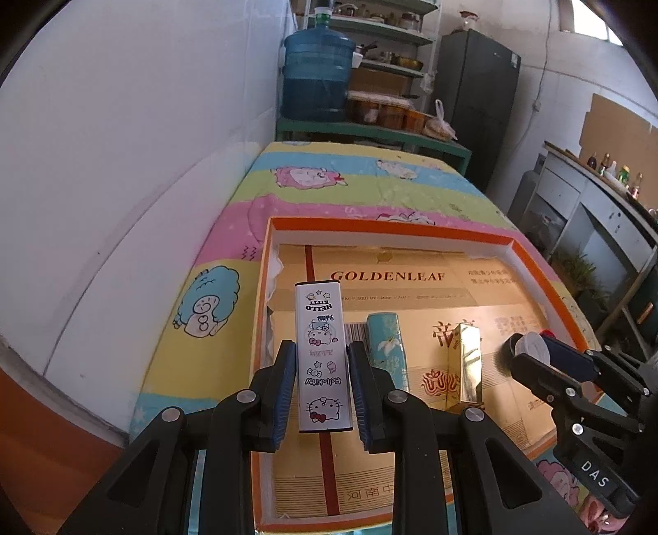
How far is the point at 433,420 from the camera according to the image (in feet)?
0.22

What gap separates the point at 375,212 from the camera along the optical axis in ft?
1.04

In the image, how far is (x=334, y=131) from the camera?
825mm

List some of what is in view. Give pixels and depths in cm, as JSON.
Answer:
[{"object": "shiny gold box", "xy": [469, 366], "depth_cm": 14.2}, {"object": "teal patterned box", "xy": [387, 350], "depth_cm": 15.3}]

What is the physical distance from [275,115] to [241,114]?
503mm

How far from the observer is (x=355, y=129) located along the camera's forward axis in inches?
32.42

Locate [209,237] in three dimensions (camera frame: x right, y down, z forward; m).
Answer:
(-0.125, -0.048, 0.254)

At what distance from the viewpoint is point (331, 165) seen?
451 millimetres

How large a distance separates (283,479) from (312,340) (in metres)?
0.08

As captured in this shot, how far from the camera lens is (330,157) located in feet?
1.61

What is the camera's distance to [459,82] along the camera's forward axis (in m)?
1.25

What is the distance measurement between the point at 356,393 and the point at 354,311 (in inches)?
3.90

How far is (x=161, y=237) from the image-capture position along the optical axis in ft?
0.54

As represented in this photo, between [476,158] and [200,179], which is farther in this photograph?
[476,158]

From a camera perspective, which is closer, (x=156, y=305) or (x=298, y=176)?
(x=156, y=305)

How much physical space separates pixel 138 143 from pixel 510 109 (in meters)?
2.47

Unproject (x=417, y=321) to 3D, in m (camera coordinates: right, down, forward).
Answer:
(0.072, 0.030, 0.187)

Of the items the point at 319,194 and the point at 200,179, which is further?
the point at 319,194
